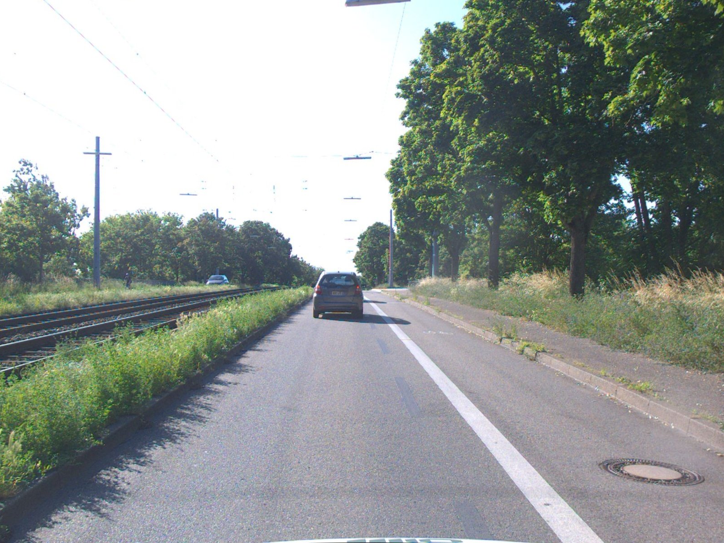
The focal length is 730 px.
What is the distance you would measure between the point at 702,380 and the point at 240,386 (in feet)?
19.7

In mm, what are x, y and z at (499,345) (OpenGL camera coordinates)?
(2927, -1504, -15498)

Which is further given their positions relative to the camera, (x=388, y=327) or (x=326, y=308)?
(x=326, y=308)

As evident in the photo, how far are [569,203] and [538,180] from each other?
310cm

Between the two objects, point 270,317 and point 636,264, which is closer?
point 270,317

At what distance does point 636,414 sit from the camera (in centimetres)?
818

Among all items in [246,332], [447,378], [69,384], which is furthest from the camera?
[246,332]

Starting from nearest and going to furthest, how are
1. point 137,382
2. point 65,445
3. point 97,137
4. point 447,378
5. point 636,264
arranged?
1. point 65,445
2. point 137,382
3. point 447,378
4. point 636,264
5. point 97,137

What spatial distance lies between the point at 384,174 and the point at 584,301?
2771 cm

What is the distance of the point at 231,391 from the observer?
30.2 ft

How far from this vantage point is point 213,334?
1179cm

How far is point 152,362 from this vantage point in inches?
310

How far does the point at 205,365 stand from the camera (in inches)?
414

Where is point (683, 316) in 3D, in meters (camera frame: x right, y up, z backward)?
(5.32, -0.71, -12.08)

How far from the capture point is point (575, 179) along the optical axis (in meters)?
17.5

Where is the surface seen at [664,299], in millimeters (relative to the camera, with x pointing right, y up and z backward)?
(5729, -503, -13824)

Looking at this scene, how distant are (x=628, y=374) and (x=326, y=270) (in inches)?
585

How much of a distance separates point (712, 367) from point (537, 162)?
1142 cm

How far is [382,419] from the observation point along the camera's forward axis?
7.47 metres

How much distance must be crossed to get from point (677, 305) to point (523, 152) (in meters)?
8.65

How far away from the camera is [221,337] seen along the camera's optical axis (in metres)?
12.0

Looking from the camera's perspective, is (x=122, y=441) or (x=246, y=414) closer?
(x=122, y=441)

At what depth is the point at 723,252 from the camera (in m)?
21.2
